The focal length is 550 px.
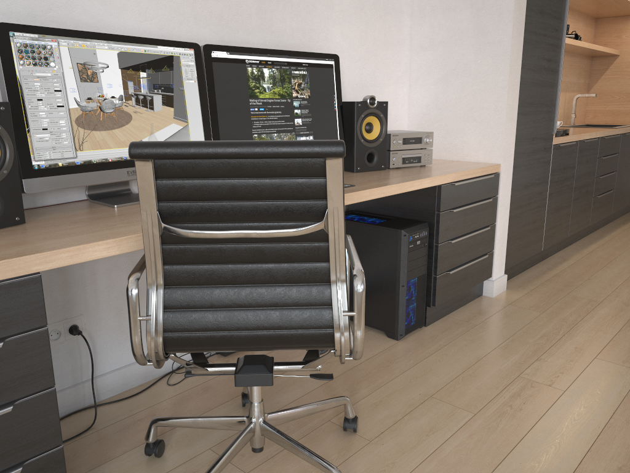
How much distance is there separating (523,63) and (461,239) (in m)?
1.04

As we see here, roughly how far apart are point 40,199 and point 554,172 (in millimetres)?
3039

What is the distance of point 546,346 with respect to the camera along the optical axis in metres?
2.46

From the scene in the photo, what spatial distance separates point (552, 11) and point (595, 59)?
287 centimetres

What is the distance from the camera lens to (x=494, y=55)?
284cm

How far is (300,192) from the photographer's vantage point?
1.25 metres

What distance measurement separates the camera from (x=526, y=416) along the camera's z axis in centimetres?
192

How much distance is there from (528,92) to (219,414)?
2368mm

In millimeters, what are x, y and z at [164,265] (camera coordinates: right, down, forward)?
(-370, 72, 1342)

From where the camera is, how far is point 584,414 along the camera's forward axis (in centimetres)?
192

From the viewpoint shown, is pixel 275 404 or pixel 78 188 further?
pixel 275 404

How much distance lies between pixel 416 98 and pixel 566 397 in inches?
72.9

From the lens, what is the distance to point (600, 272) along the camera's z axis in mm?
3521

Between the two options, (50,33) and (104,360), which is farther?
(104,360)

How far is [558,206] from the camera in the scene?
12.1 ft

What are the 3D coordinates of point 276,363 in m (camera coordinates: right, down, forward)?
(-0.11, 0.37, 1.60)

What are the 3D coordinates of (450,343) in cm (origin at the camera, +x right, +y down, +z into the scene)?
(62, 49, 249)

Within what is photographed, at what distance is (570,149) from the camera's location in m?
3.70

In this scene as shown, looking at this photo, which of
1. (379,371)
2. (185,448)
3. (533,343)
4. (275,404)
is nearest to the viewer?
(185,448)

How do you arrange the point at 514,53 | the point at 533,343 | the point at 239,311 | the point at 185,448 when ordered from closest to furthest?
the point at 239,311, the point at 185,448, the point at 533,343, the point at 514,53

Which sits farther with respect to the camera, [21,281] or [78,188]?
[78,188]

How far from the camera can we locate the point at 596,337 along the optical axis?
2.55 m

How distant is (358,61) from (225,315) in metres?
1.89
